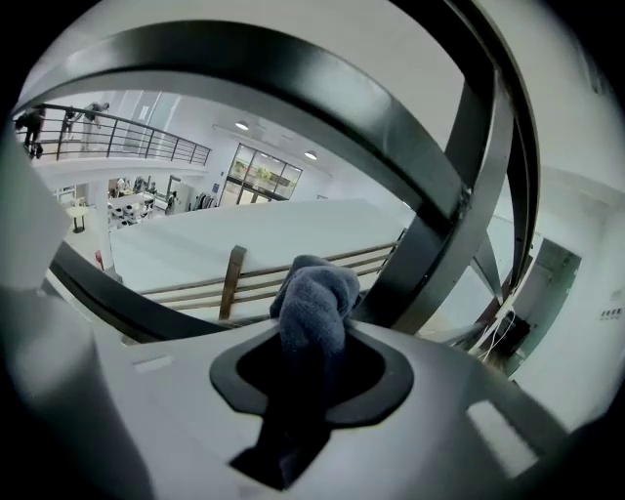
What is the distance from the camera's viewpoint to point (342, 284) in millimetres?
85

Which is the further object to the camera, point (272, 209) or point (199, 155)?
point (199, 155)

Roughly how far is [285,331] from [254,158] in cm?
817.3

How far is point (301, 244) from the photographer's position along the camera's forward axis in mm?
1645

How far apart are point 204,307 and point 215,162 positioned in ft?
23.45

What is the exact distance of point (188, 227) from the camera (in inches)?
51.96

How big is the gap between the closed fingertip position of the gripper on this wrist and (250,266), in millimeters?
1687

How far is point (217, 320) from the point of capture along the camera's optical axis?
69.50 inches

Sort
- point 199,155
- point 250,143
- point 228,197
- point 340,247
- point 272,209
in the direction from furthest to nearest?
point 228,197, point 250,143, point 199,155, point 340,247, point 272,209

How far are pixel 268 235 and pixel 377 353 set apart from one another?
157.9 centimetres

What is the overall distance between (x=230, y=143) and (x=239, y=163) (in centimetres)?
108.0

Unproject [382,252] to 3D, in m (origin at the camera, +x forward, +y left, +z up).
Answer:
(1.880, -0.895, -0.055)

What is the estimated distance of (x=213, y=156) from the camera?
5.55 m

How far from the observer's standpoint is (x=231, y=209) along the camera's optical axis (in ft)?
4.49

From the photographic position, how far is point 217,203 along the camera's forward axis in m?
6.56

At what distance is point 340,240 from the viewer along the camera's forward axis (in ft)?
5.64

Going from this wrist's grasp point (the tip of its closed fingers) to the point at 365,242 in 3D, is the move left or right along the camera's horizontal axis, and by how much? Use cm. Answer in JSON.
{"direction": "right", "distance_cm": 63.6}

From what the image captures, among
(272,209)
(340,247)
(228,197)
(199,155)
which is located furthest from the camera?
(228,197)

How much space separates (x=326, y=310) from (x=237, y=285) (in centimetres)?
185.7

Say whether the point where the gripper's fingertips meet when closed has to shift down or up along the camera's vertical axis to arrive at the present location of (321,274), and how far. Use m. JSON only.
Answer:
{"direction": "up", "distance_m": 0.037}

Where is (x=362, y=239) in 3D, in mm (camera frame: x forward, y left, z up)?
(1773, -583, 106)

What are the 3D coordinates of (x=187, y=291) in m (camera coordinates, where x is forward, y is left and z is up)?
(1.536, 1.682, -0.566)

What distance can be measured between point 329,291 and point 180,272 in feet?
7.25

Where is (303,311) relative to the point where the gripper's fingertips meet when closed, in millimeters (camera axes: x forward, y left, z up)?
(-28, 0, 18)

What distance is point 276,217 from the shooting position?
149.0 centimetres

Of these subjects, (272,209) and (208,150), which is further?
(208,150)
